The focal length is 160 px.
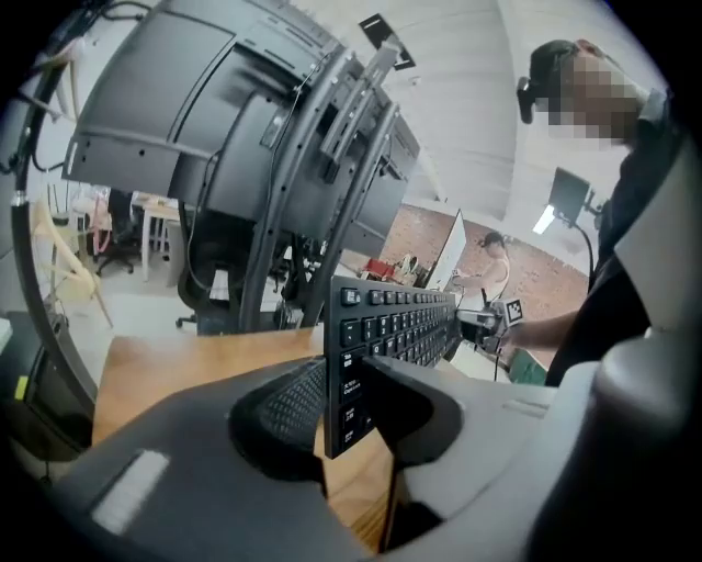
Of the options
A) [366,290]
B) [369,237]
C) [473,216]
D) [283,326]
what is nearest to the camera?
[366,290]

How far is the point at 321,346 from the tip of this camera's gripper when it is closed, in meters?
0.39

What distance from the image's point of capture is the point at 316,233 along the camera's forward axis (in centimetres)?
50.2

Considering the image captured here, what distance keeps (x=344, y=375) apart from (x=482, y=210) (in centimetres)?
478.7

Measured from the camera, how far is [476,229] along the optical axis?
10.590ft

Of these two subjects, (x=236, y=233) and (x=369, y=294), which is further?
(x=236, y=233)

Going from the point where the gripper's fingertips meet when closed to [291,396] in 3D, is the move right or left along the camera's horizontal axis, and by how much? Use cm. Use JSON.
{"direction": "left", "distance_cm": 3.4}

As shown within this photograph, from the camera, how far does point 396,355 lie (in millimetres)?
129

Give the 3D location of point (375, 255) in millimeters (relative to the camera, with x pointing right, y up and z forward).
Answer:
(126, 122, 789)

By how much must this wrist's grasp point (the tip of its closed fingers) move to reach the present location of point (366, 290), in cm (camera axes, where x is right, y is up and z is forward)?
(0.4, 4.7, 0.3)

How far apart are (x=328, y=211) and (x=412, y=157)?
0.62 m

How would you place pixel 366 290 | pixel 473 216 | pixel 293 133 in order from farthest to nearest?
pixel 473 216, pixel 293 133, pixel 366 290

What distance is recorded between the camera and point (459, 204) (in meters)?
3.55

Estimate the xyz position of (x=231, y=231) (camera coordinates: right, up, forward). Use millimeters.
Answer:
(-590, 248, 713)

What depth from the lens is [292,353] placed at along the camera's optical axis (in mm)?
387

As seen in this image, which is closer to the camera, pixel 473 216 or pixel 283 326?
pixel 283 326

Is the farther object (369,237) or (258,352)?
(369,237)

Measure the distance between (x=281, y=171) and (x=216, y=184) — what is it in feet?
0.53

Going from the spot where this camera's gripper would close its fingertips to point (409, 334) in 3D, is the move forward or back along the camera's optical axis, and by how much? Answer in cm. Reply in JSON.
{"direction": "forward", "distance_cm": 3.1}

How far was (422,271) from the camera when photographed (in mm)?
3626

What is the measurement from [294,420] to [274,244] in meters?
0.34

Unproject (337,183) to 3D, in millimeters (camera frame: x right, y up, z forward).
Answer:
(-38, 303, 475)

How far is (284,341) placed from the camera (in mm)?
414

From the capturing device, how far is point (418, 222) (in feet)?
13.03

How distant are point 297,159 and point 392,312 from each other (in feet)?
1.11

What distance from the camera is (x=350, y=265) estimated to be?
201.57 inches

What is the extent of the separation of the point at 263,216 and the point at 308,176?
0.643ft
